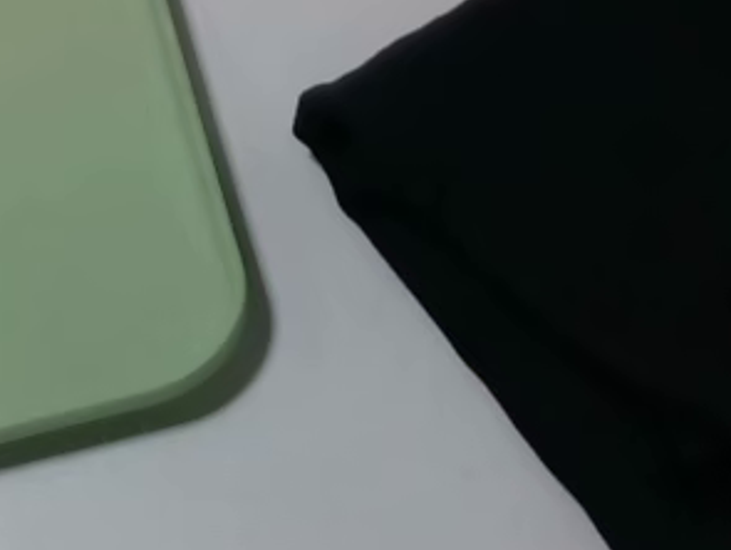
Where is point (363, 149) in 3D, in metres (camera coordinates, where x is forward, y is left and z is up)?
(0.444, 0.001, 0.036)

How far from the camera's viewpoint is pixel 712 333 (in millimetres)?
407

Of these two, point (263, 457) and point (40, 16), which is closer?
point (263, 457)

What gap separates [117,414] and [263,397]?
0.041 metres

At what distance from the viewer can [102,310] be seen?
425mm

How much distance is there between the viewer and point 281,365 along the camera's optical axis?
41.8 centimetres

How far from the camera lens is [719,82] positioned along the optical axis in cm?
44.3

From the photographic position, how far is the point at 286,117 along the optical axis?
469mm

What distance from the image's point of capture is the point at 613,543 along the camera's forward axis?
1.245ft

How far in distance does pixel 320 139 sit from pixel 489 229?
0.200 ft

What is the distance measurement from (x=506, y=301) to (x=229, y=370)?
79mm

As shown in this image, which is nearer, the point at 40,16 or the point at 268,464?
the point at 268,464

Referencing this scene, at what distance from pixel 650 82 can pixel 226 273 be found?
0.131m

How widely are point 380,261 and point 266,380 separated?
51 mm

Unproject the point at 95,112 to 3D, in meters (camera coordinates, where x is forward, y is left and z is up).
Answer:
(0.467, 0.084, 0.051)

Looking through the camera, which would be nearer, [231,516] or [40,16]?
[231,516]

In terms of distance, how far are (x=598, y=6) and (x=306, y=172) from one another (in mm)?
96

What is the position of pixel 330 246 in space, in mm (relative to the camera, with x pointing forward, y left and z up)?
(441, 10, 8)

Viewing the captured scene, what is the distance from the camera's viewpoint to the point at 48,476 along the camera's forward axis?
399 mm

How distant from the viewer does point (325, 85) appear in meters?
0.455

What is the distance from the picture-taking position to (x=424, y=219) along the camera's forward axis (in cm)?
43.4
